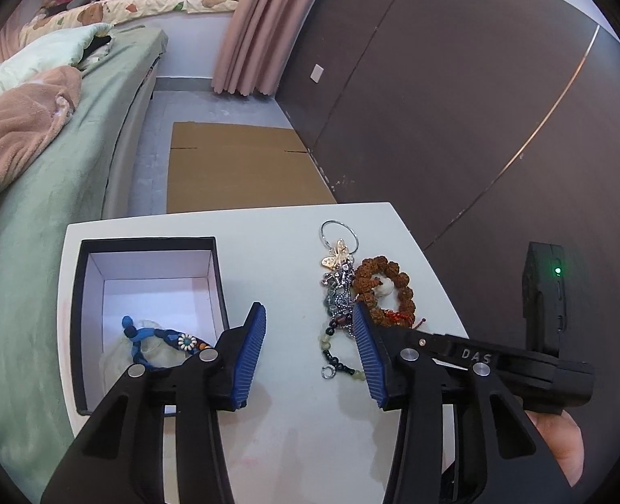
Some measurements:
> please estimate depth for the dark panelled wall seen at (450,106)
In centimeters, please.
Its depth is about 56.3 centimeters.
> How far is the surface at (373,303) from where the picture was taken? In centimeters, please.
Maybe 24.1 centimeters.
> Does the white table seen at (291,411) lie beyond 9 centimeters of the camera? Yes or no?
yes
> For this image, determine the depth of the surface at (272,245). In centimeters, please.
26.1 centimeters.
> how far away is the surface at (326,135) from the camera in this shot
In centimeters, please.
109.4 centimeters, roughly.
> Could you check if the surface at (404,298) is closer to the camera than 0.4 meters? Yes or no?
yes
